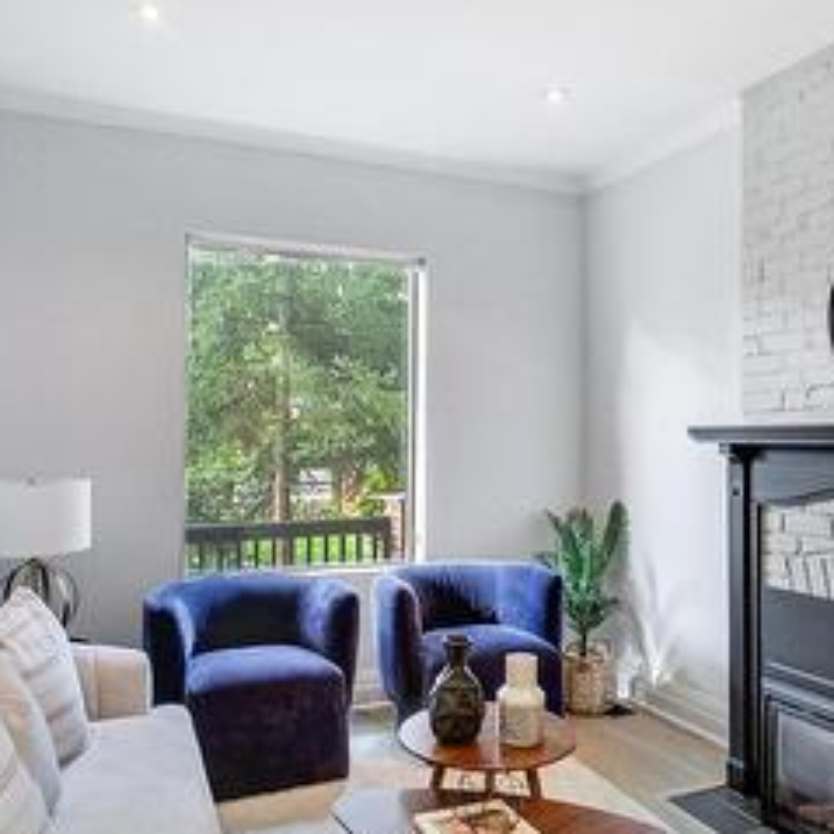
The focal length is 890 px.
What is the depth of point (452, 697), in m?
2.47
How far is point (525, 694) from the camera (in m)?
2.49
